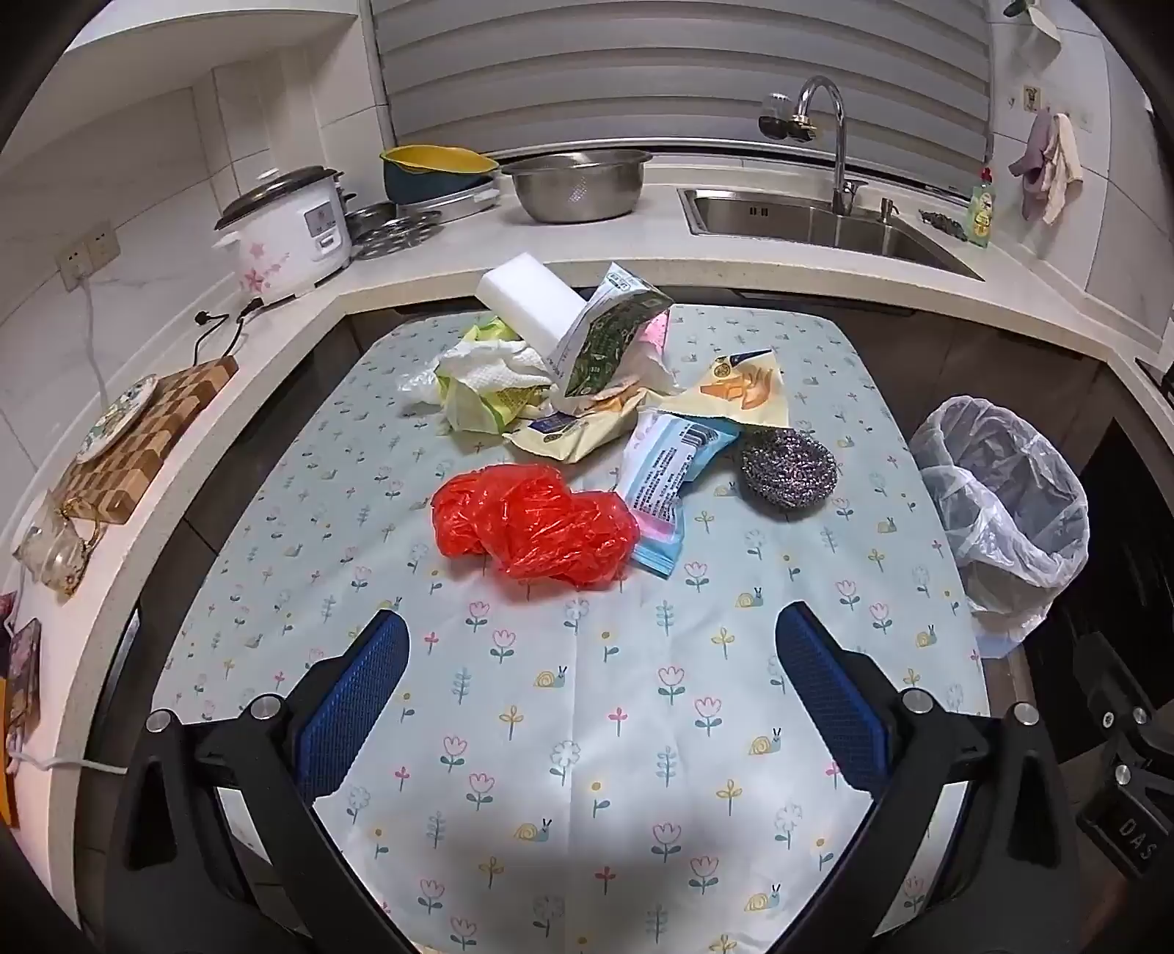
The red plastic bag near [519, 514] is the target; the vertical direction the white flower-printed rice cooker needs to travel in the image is down.
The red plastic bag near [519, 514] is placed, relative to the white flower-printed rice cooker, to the right in this shot.
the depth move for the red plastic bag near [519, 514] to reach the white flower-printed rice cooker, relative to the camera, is farther
